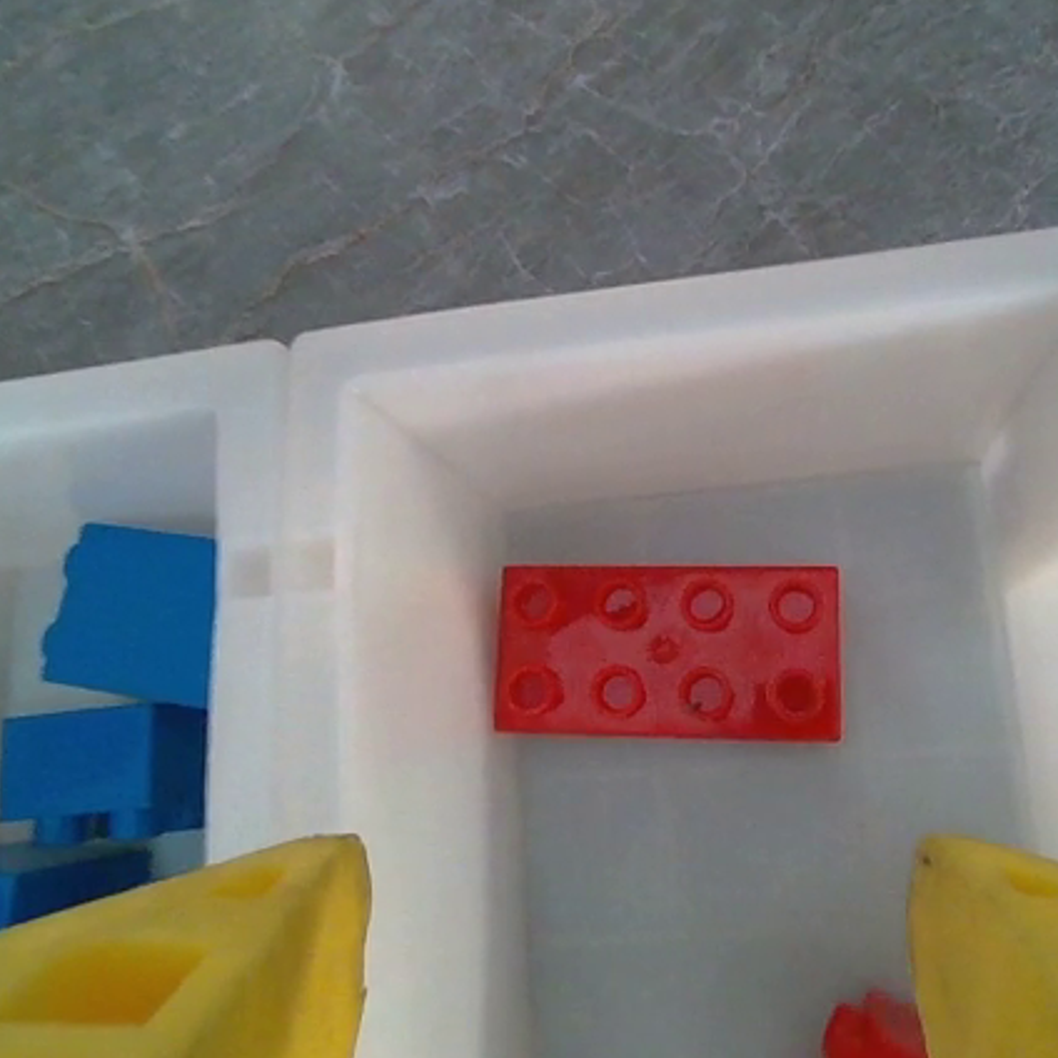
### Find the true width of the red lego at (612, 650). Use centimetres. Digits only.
3.1

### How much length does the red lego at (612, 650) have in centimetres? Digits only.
6.3

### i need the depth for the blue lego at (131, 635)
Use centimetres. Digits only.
18.5

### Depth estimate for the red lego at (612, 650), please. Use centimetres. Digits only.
18.2

